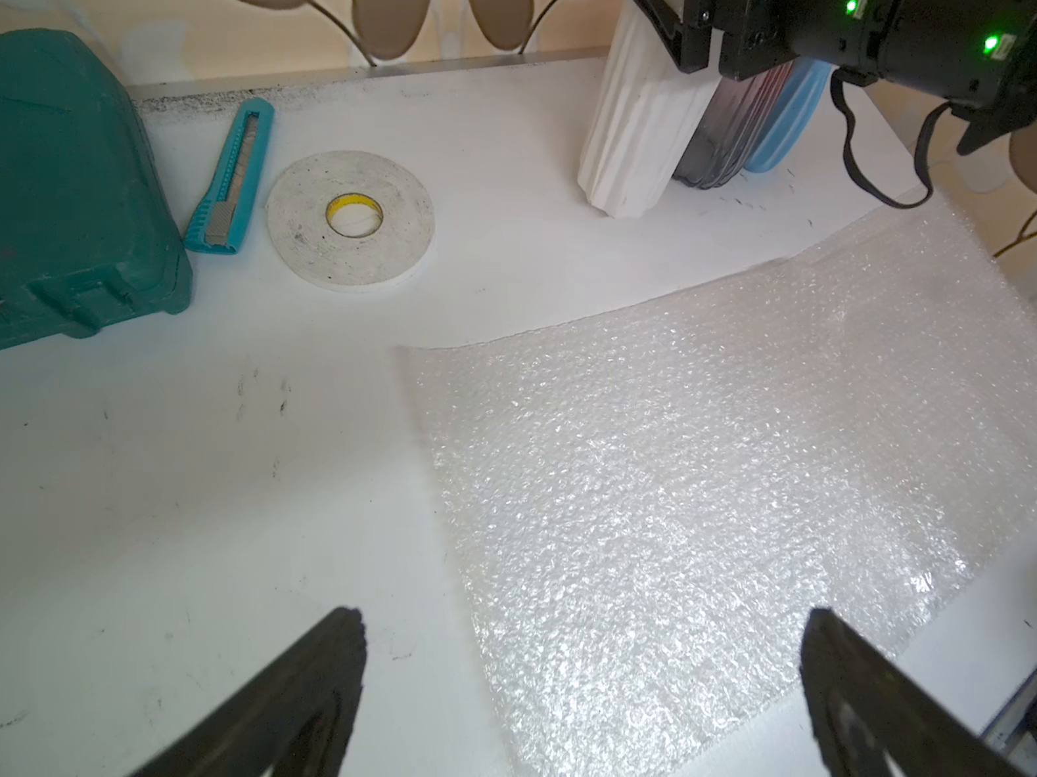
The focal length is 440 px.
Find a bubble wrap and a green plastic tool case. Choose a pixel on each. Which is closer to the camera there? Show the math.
Bubble wrap: pixel (727, 455), depth ≈ 37.0 cm
Green plastic tool case: pixel (69, 258), depth ≈ 24.9 cm
Comparison: 24.9 < 37.0
Closer: green plastic tool case
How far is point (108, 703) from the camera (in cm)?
23.2
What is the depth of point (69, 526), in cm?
25.3
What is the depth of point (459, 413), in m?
0.33
